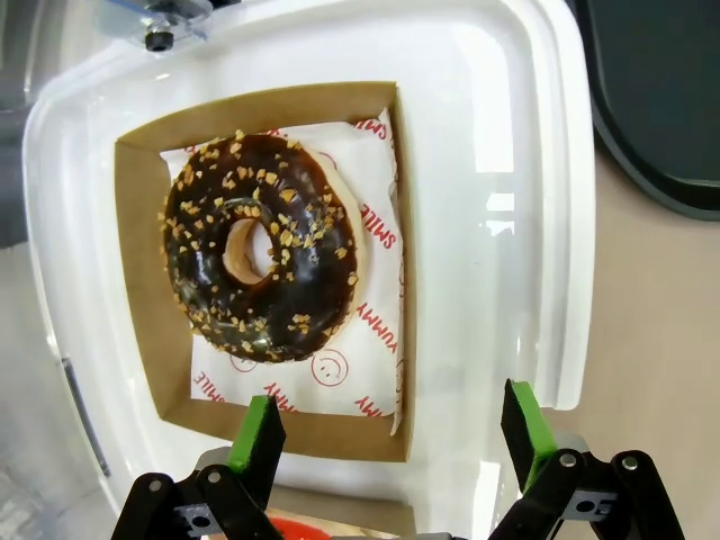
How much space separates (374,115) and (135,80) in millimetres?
133

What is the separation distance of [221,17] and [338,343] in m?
0.15

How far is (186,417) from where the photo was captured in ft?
0.61

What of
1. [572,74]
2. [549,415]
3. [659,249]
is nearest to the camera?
[572,74]

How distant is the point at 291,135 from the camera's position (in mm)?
161

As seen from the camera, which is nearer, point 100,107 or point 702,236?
point 702,236

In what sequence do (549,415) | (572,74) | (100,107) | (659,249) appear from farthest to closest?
(100,107) → (549,415) → (659,249) → (572,74)

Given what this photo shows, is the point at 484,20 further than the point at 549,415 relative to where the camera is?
No

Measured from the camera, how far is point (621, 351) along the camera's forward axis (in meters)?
0.15

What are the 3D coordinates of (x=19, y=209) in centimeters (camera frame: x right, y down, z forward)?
(-22.3, -4.3, 19.8)

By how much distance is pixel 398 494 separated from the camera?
7.61 inches

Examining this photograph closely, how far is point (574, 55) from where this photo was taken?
0.11m

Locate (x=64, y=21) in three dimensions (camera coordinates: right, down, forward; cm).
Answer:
(-21.1, -18.1, 19.3)

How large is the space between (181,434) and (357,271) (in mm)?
172

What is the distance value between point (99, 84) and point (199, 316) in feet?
0.48

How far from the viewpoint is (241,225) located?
0.16 meters

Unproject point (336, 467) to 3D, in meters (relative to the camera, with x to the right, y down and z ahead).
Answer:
(-0.012, 0.101, 0.200)

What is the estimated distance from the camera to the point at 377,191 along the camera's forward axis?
6.26 inches

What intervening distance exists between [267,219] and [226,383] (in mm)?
100

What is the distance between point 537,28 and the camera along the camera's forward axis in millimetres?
118

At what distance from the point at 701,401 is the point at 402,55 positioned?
0.22 m

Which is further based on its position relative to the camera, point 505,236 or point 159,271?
point 159,271

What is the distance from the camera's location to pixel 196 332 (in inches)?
7.72
